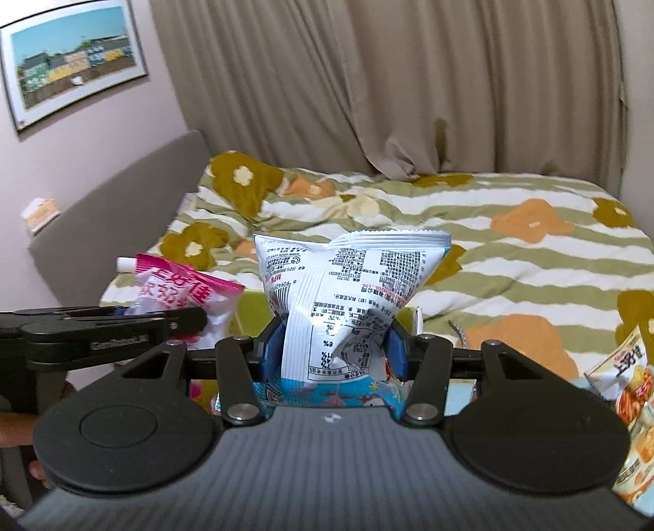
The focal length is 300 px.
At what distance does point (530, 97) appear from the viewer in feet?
2.999

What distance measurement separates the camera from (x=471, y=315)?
61.9 cm

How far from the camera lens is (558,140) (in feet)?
3.104

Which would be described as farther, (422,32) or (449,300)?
(422,32)

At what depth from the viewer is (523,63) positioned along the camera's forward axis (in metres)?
0.841

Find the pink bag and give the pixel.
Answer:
(184,292)

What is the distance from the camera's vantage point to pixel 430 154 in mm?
1174

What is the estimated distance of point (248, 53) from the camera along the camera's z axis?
44.69 inches

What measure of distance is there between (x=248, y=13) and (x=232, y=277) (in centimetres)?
115.8

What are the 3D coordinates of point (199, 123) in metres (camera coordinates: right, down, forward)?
(-0.712, -0.702, 1.422)

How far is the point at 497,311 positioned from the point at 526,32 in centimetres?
106.5

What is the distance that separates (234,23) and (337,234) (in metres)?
1.089

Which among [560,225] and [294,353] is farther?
[560,225]

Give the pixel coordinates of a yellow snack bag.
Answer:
[630,409]

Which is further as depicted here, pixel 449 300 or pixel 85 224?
pixel 85 224

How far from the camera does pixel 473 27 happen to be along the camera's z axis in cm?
82.5

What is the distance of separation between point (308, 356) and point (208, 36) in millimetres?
1573

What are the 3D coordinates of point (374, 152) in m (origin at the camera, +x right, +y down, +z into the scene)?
(0.176, -0.412, 1.188)

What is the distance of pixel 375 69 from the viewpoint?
1.020 meters
